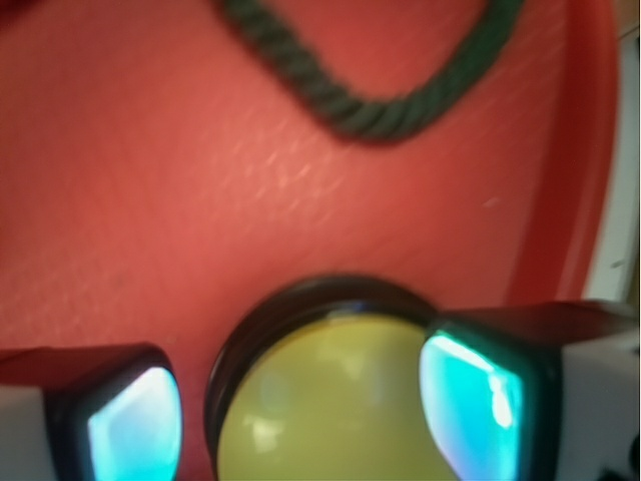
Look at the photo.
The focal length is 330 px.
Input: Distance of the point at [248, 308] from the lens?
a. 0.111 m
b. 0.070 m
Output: a. 0.111 m
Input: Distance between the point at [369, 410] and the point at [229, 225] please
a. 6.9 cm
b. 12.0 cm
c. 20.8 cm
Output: a. 6.9 cm
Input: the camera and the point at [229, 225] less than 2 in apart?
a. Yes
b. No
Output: b. No
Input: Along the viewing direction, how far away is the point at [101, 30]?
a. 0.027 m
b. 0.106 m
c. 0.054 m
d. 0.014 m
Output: b. 0.106 m
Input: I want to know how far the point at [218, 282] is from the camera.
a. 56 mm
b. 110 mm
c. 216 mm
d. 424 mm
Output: b. 110 mm
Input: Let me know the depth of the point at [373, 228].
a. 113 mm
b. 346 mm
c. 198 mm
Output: a. 113 mm
